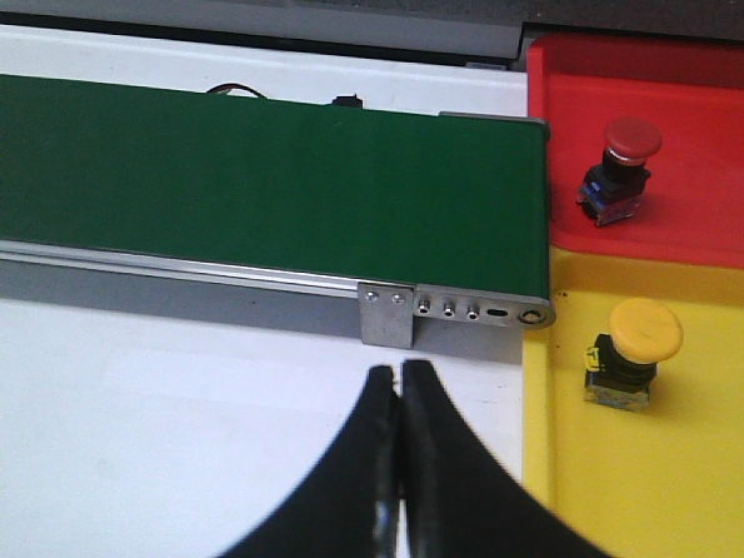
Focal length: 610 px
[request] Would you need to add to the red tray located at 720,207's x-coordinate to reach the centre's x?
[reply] No.
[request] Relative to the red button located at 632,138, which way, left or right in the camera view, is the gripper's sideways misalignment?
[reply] Left.
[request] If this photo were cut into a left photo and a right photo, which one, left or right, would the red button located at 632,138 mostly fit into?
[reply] Right.
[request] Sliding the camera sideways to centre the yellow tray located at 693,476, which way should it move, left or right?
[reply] Right.
